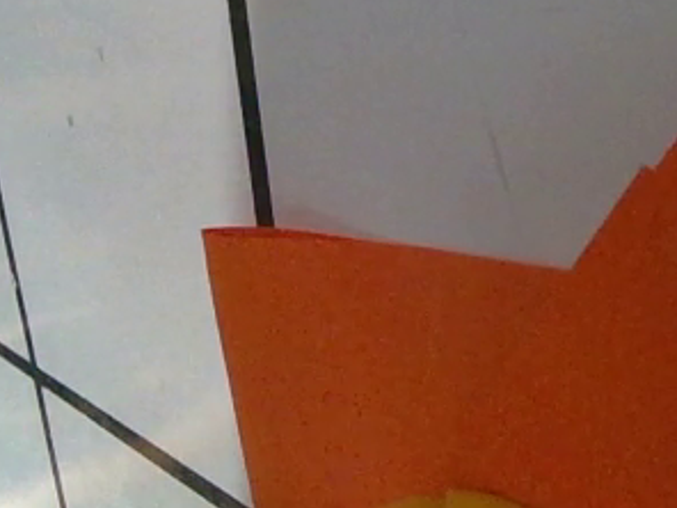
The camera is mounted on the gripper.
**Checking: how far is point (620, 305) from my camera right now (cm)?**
~6.9 centimeters

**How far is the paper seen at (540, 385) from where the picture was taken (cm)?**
~7.8 centimeters

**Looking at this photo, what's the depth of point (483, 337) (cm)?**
~8.3 centimeters

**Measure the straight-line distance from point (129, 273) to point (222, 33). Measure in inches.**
~2.1 inches

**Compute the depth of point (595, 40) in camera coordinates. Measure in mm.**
~67 millimeters

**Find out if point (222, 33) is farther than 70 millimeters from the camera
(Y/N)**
Y

